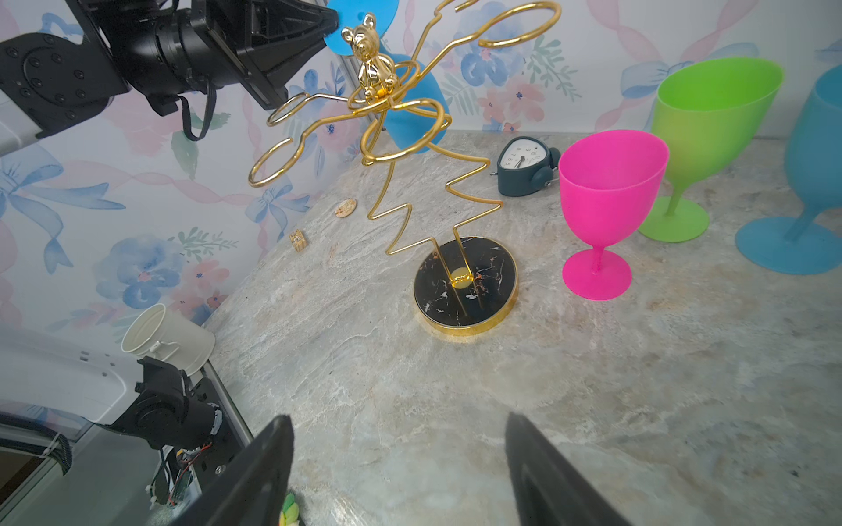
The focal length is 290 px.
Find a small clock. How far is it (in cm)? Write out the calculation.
Position in the image: (527, 161)
Edge pixels: (498, 159), (552, 179)
Span in the image = √((552 − 498)² + (179 − 159)²) = 58 px
Physical span ≈ 9.1 cm
Distance from the camera = focal length × physical span / span in the image = 290 × 9.1 / 58 = 45.5 cm
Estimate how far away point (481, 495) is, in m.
0.300
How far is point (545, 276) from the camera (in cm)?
40.9
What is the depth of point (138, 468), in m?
0.497
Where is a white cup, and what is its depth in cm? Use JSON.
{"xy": [162, 335], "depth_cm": 52.3}
